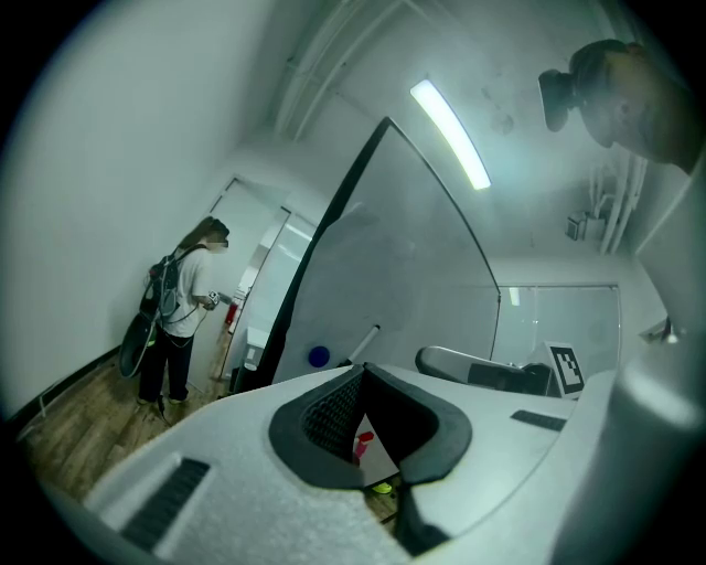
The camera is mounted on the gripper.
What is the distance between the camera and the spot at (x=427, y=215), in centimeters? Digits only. 38.7
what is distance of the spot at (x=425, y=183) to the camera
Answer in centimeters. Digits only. 39.5
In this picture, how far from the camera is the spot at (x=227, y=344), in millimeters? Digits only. 1634
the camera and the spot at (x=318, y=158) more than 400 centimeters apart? no
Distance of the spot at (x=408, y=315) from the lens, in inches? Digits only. 12.9
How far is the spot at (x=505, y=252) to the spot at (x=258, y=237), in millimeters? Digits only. 3792
